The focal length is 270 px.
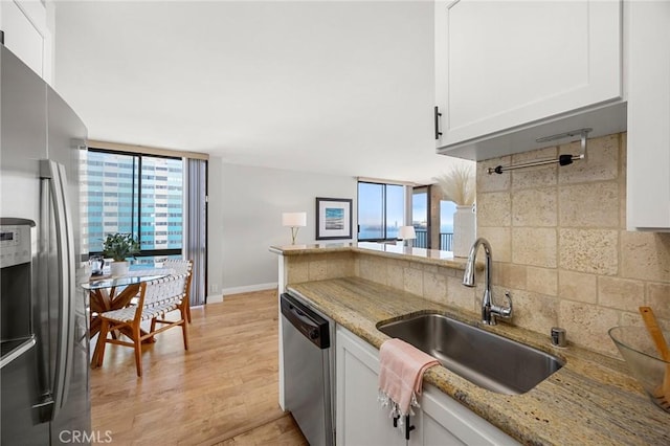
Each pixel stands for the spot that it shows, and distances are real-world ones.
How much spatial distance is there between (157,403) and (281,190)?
13.0 ft

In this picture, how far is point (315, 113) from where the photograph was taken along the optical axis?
2680 millimetres

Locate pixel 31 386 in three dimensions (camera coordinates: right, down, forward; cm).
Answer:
(-83, 45, 76)

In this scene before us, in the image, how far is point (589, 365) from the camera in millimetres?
866

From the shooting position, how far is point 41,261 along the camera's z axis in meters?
0.78

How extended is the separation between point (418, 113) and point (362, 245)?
4.95 ft

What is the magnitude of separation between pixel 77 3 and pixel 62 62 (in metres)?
0.71

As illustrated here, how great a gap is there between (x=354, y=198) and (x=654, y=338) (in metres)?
5.76

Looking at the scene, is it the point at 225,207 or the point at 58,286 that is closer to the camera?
the point at 58,286

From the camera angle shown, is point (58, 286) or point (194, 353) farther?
point (194, 353)

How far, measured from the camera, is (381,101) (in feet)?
7.93

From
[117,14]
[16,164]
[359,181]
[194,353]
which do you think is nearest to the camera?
[16,164]

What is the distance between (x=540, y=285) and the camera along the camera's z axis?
1.08 meters

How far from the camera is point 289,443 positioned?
1.66m

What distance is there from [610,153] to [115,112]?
11.7 feet

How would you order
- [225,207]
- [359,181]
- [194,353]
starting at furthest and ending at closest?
[359,181] > [225,207] > [194,353]

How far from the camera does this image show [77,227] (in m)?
1.10

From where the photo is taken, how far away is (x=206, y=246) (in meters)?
4.37

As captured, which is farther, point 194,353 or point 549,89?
point 194,353

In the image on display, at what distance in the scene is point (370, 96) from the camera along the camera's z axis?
2.34 metres

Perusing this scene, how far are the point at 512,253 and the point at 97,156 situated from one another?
16.1 feet

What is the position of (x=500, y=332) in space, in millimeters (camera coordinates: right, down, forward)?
(675, 445, 1115)

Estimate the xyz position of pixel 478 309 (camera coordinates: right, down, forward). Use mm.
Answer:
(687, 412, 1310)
